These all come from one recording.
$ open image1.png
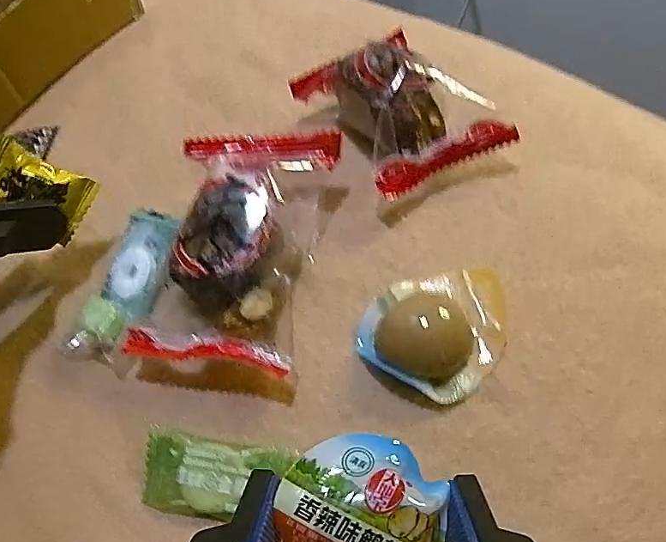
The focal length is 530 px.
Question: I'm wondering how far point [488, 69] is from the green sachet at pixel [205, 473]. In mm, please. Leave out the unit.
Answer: 204

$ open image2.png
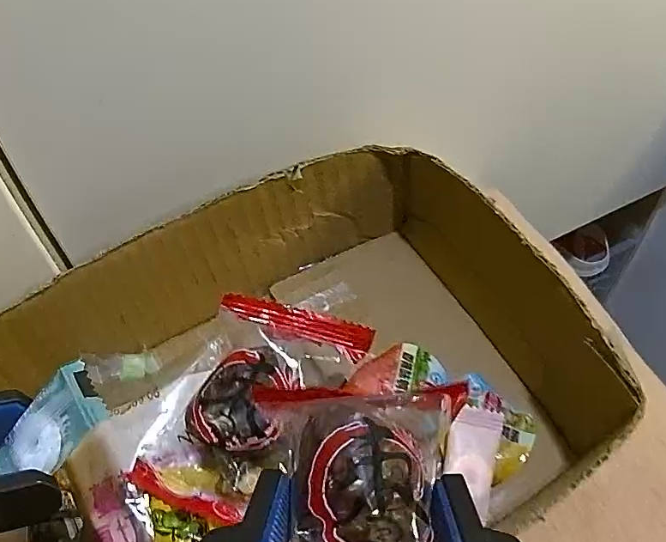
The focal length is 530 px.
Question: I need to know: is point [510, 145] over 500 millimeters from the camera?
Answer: No.

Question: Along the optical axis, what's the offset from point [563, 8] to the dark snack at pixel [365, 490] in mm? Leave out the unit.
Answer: -165

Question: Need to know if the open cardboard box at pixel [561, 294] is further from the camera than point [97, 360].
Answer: No.

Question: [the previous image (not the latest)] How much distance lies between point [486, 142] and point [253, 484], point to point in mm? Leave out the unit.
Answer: 139

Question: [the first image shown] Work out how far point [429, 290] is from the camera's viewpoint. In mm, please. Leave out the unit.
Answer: 167

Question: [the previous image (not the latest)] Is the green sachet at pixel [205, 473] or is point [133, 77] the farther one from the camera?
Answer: point [133, 77]

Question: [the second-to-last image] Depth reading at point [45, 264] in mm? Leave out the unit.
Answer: 200

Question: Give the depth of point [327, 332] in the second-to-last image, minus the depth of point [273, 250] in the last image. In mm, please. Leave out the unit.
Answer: -88

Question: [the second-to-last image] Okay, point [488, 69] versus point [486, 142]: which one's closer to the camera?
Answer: point [486, 142]

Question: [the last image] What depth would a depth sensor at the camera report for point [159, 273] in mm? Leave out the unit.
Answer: 228

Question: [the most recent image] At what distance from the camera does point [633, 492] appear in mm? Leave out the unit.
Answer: 193

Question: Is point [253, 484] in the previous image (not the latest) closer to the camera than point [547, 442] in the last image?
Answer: Yes.

